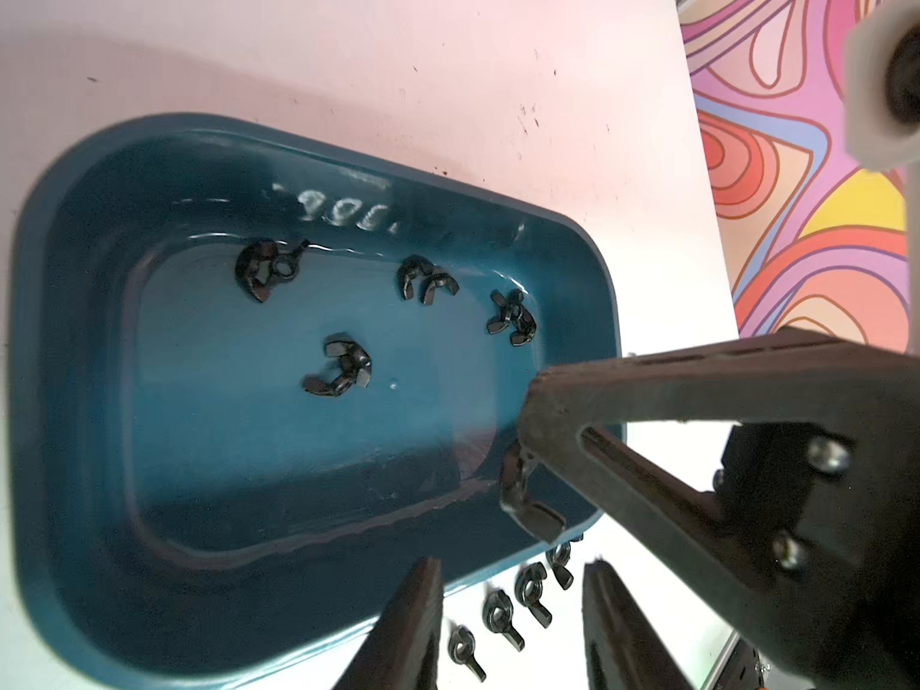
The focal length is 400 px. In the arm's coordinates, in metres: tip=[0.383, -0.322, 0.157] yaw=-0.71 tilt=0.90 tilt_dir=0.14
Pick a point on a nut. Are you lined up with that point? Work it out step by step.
Nut: at (525, 497)
Where the gripper would land if lowered vertically: (333, 502)
Error right in the picture ≈ 0.013 m
Error up in the picture ≈ 0.015 m
Picture right, in the arm's axes = (cos(yaw), sin(yaw)) = (cos(-0.71), sin(-0.71)) = (0.758, -0.652)
Picture up, in the arm's axes = (-sin(yaw), cos(yaw)) = (0.652, 0.758)
Move = error right × picture right + error up × picture up = 0.013 × (0.758, -0.652) + 0.015 × (0.652, 0.758) = (0.020, 0.003) m
Target = tip + move = (0.383, -0.322) + (0.020, 0.003) = (0.403, -0.319) m
Length of the move = √(0.020² + 0.003²) = 0.02022 m
Lined up (within 0.02 m)? 0.02022 ≥ 0.02, so no
